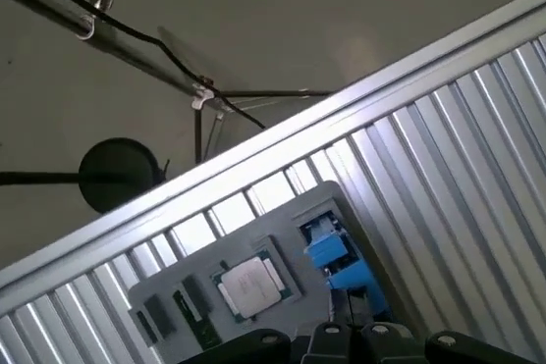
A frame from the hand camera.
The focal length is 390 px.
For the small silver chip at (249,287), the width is 4.7 cm.
